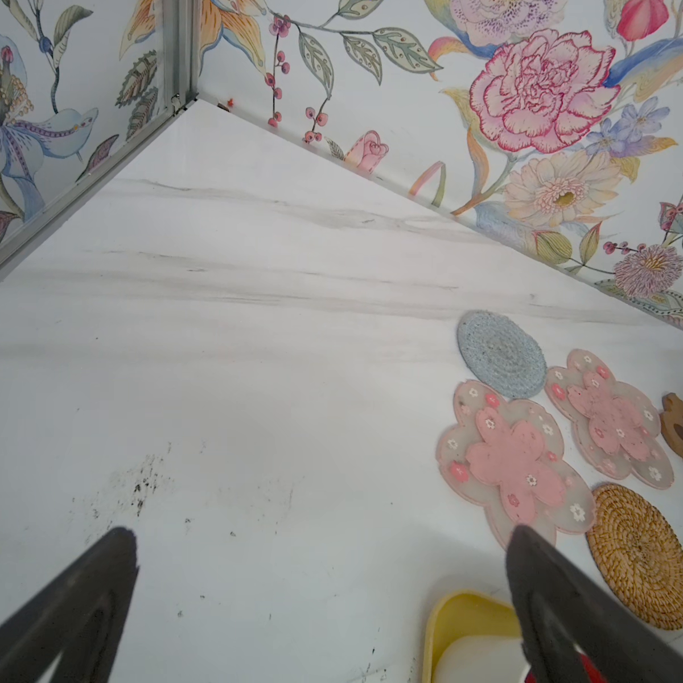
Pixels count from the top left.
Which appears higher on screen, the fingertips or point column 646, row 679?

the fingertips

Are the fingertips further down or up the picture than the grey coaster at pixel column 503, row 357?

down

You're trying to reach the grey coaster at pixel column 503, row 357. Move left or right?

right

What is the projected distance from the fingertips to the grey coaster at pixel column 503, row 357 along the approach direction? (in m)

0.303

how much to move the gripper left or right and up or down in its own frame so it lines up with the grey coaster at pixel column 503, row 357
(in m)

right: 0.205, down: 0.125

